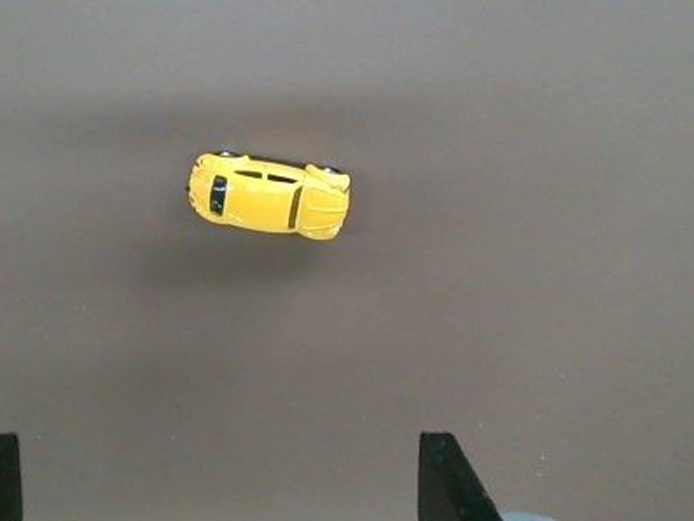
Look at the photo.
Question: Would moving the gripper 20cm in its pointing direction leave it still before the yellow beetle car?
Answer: Yes.

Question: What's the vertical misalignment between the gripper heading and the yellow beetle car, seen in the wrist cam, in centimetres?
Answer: Up 3.9cm.

